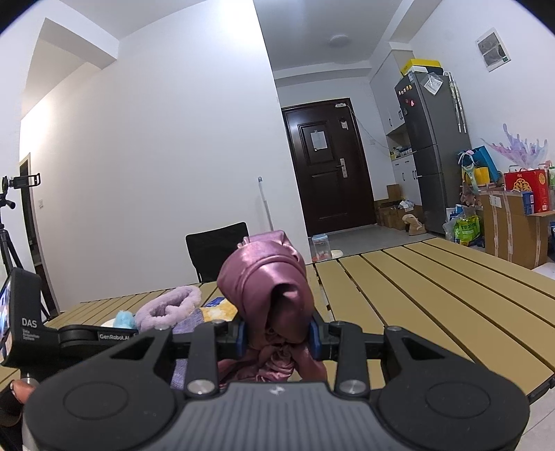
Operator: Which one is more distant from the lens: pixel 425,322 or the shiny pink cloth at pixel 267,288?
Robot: pixel 425,322
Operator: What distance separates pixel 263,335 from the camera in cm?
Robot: 12 centimeters
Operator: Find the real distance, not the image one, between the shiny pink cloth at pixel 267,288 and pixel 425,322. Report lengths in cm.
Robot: 26 centimeters
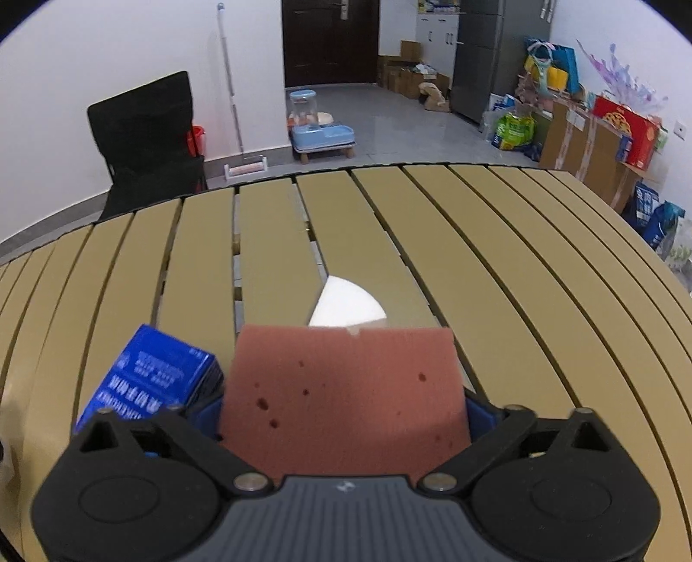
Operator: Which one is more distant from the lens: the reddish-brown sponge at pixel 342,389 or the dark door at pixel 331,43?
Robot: the dark door
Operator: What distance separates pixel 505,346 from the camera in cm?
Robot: 18 centimeters
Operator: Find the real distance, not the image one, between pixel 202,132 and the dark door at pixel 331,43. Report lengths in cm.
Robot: 267 centimeters
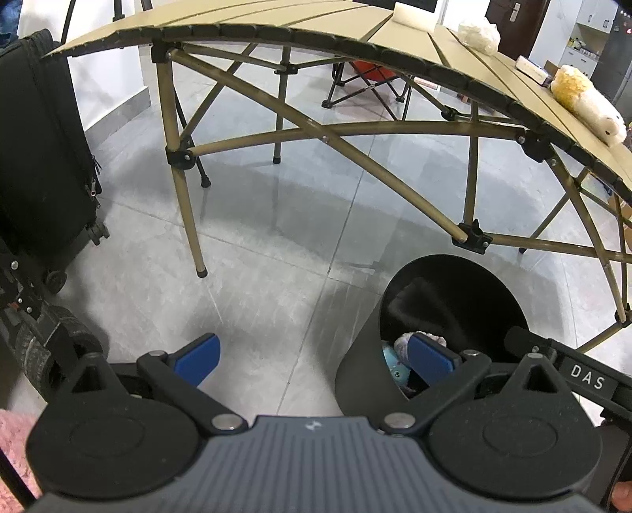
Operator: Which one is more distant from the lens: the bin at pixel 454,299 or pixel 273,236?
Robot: pixel 273,236
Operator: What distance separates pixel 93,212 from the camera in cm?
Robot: 54 centimeters
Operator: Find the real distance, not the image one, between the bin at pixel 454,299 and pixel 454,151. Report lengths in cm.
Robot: 90 centimeters
